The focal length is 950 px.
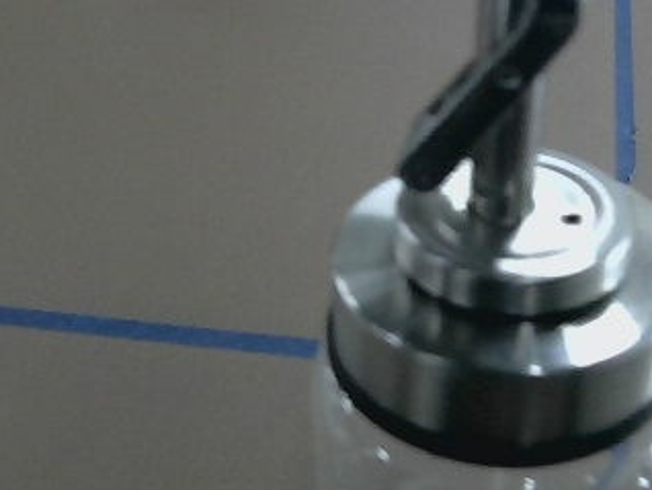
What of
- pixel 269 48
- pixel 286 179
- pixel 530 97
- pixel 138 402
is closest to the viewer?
pixel 530 97

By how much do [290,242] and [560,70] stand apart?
8.13 inches

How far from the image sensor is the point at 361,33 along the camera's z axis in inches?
21.85

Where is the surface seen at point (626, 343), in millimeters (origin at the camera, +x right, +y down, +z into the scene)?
(42, 14, 129)

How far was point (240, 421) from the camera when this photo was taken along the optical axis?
0.327 m

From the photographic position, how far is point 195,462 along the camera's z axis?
313 mm

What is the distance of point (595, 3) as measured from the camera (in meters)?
0.581

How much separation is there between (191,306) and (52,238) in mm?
77

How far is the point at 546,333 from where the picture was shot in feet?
0.425

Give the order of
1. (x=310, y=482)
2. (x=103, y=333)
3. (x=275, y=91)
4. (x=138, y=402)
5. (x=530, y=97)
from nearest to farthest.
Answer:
(x=530, y=97)
(x=310, y=482)
(x=138, y=402)
(x=103, y=333)
(x=275, y=91)

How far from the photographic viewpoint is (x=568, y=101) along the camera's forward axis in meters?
0.488

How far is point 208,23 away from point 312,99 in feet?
0.361

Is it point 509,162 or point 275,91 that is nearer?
point 509,162

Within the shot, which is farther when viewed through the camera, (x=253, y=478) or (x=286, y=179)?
(x=286, y=179)

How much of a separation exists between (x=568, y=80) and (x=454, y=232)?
0.399 m

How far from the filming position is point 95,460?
0.317 m

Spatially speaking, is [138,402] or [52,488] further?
[138,402]

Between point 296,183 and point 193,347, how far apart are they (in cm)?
11.1

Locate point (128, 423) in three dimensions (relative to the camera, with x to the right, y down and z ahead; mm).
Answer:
(-66, 61, 329)

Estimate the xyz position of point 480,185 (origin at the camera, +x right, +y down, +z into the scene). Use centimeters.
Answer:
(2.1, -0.8, 13.1)

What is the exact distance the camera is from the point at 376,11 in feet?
1.901

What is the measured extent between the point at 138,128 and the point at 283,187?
90mm

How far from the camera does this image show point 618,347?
0.422ft
